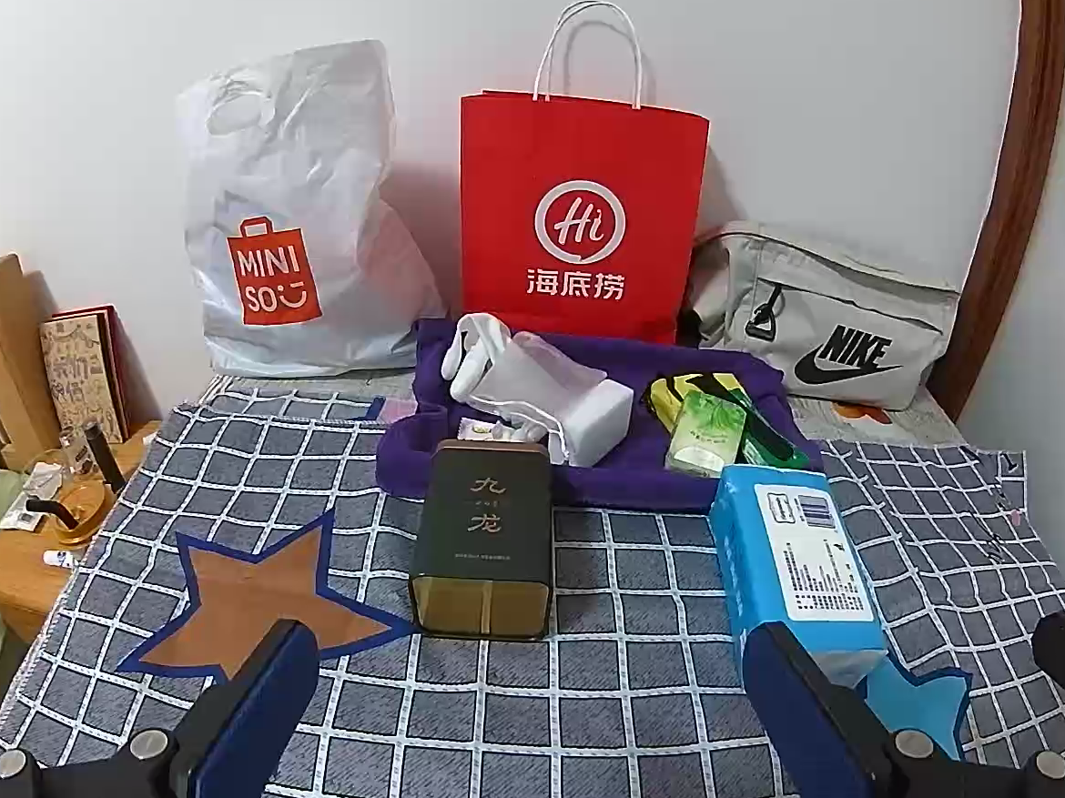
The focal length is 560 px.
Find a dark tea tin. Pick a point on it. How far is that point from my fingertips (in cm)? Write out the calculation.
Where the fingertips would meet: at (529, 618), depth ≈ 13.1 cm
Dark tea tin: at (483, 542), depth ≈ 31.5 cm
Ahead = object depth - fingertip depth = 31.5 - 13.1 = 18.4 cm
Right of the fingertips ≈ -2.6 cm
Down from the fingertips ≈ 0.5 cm
Straight-line distance = √(ahead² + right² + down²) = √(18.4² + (-2.6)² + 0.5²) = 18.6 cm
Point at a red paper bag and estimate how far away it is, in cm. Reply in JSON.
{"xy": [582, 206], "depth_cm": 47.8}
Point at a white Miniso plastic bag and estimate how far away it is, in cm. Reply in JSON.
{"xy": [286, 224], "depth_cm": 40.1}
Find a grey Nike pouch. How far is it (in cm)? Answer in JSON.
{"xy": [832, 319], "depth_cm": 52.1}
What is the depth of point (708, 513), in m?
0.42
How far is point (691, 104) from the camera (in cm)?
50.5
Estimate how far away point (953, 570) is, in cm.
38.2
